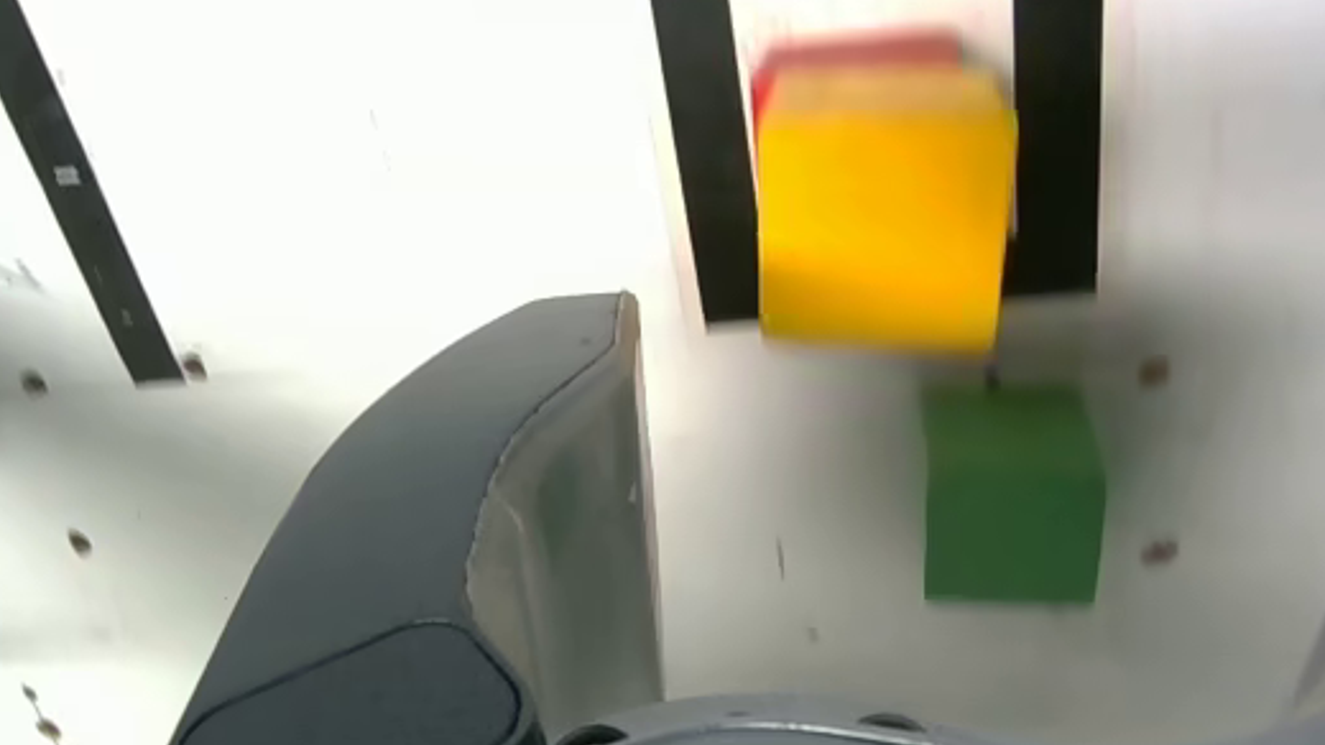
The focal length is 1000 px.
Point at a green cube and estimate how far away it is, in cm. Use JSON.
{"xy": [1012, 496], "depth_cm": 22.9}
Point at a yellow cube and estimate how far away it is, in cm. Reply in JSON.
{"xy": [884, 207], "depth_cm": 16.3}
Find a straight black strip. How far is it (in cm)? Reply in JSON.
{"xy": [39, 118], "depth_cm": 28.1}
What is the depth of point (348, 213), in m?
0.28
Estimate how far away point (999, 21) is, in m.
0.22
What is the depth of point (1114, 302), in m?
0.24
